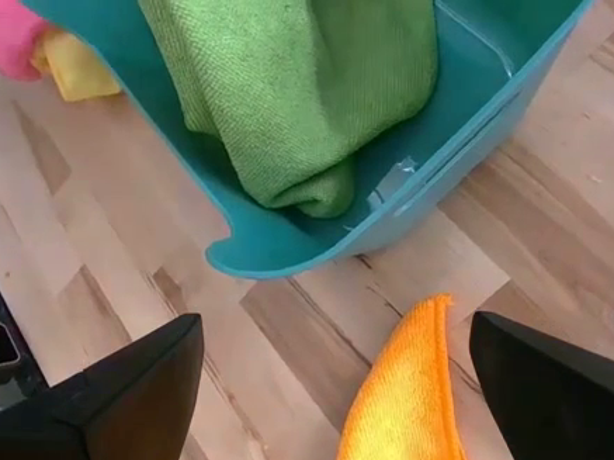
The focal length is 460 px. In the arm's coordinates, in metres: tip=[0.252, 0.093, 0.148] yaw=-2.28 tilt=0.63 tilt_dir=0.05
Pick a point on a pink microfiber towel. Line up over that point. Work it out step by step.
Pink microfiber towel: pixel (4, 26)
Going straight down, the gripper lands at: (445, 311)
Gap right in the image ≈ -0.270 m
Gap up in the image ≈ 0.190 m
Image right, in the arm's axes = (cos(yaw), sin(yaw)) = (cos(-2.28), sin(-2.28)) = (-0.651, -0.759)
Image up, in the arm's axes = (-sin(yaw), cos(yaw)) = (0.759, -0.651)
Move = gap right · image right + gap up · image up = -0.270 · (-0.651, -0.759) + 0.190 · (0.759, -0.651) = (0.320, 0.081) m
Goal = tip + move = (0.252, 0.093) + (0.320, 0.081) = (0.572, 0.174) m
Distance to move = √(0.320² + 0.081²) = 0.330 m
Lined up before moving (within 0.02 m)? 0.330 ≥ 0.02, so no
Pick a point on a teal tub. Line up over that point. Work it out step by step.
Teal tub: pixel (502, 35)
Going straight down, the gripper lands at: (445, 311)
Gap right in the image ≈ 0.032 m
Gap up in the image ≈ 0.146 m
Image right, in the arm's axes = (cos(yaw), sin(yaw)) = (cos(-2.28), sin(-2.28)) = (-0.651, -0.759)
Image up, in the arm's axes = (-sin(yaw), cos(yaw)) = (0.759, -0.651)
Move = gap right · image right + gap up · image up = 0.032 · (-0.651, -0.759) + 0.146 · (0.759, -0.651) = (0.090, -0.119) m
Goal = tip + move = (0.252, 0.093) + (0.090, -0.119) = (0.342, -0.026) m
Distance to move = √(0.090² + (-0.119)²) = 0.149 m
Lined up before moving (within 0.02 m)? 0.149 ≥ 0.02, so no
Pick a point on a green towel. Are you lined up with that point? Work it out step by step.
Green towel: pixel (301, 72)
Going straight down, the gripper lands at: (445, 311)
Gap right in the image ≈ -0.053 m
Gap up in the image ≈ 0.114 m
Image right, in the arm's axes = (cos(yaw), sin(yaw)) = (cos(-2.28), sin(-2.28)) = (-0.651, -0.759)
Image up, in the arm's axes = (-sin(yaw), cos(yaw)) = (0.759, -0.651)
Move = gap right · image right + gap up · image up = -0.053 · (-0.651, -0.759) + 0.114 · (0.759, -0.651) = (0.121, -0.034) m
Goal = tip + move = (0.252, 0.093) + (0.121, -0.034) = (0.373, 0.059) m
Distance to move = √(0.121² + (-0.034)²) = 0.126 m
Lined up (within 0.02 m)? 0.126 ≥ 0.02, so no
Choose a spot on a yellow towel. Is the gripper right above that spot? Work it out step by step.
Yellow towel: pixel (63, 58)
Going straight down, the gripper lands at: (445, 311)
Gap right in the image ≈ -0.249 m
Gap up in the image ≈ 0.176 m
Image right, in the arm's axes = (cos(yaw), sin(yaw)) = (cos(-2.28), sin(-2.28)) = (-0.651, -0.759)
Image up, in the arm's axes = (-sin(yaw), cos(yaw)) = (0.759, -0.651)
Move = gap right · image right + gap up · image up = -0.249 · (-0.651, -0.759) + 0.176 · (0.759, -0.651) = (0.296, 0.074) m
Goal = tip + move = (0.252, 0.093) + (0.296, 0.074) = (0.548, 0.167) m
Distance to move = √(0.296² + 0.074²) = 0.305 m
Lined up (within 0.02 m)? 0.305 ≥ 0.02, so no
